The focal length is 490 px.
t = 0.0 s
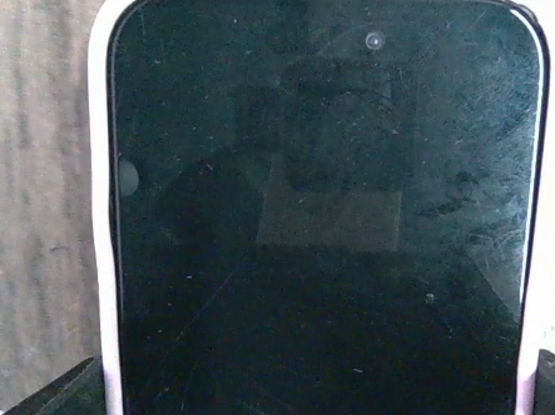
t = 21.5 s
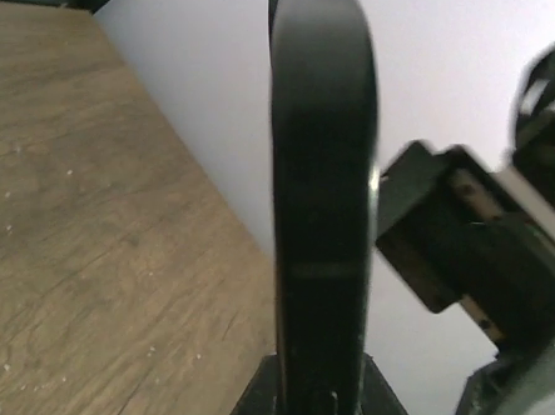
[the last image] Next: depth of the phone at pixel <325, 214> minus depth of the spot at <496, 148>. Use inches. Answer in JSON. {"value_in": -26.7}
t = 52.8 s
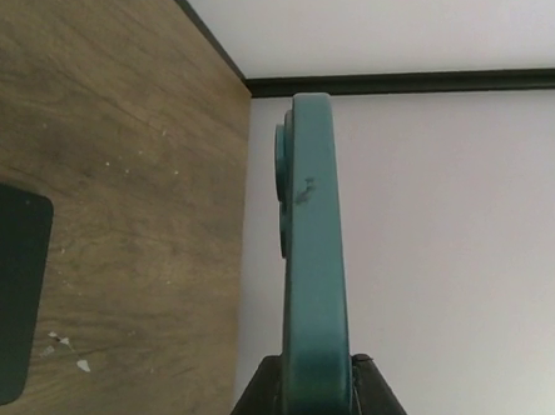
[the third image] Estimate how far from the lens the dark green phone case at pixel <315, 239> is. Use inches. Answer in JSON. {"value_in": 3.3}
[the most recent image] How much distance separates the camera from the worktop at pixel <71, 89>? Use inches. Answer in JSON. {"value_in": 16.6}
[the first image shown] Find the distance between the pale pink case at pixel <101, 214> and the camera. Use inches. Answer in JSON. {"value_in": 3.2}
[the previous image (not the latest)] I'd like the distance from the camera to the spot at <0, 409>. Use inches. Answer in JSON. {"value_in": 13.2}
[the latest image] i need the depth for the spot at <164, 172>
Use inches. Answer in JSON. {"value_in": 22.9}
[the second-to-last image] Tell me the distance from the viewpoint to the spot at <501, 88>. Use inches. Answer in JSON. {"value_in": 27.6}
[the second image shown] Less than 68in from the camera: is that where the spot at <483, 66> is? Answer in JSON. {"value": true}
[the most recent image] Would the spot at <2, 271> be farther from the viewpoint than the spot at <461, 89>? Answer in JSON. {"value": false}
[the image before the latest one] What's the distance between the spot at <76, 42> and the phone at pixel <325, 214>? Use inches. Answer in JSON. {"value_in": 27.4}
